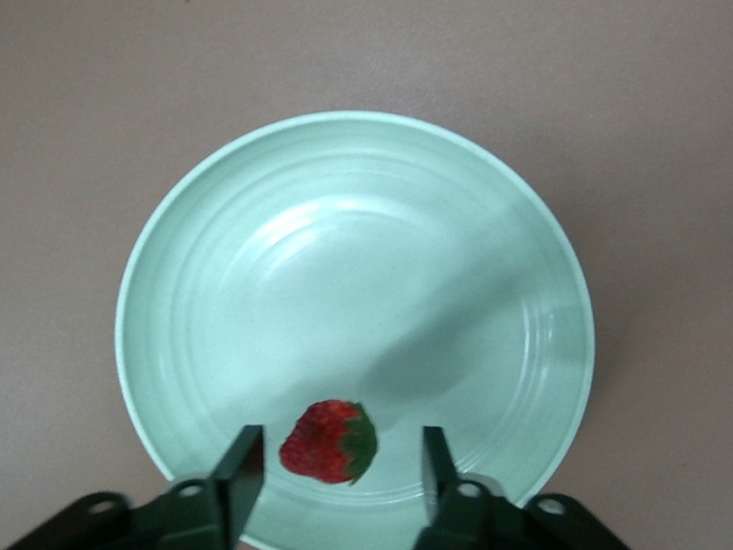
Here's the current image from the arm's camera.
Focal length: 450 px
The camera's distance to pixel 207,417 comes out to 205 millimetres.
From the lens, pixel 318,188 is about 190 millimetres away.
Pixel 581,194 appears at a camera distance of 193 millimetres.
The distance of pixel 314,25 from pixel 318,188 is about 68 millimetres.
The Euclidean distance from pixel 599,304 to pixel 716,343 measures 57 millimetres.
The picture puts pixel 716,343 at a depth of 201 millimetres.
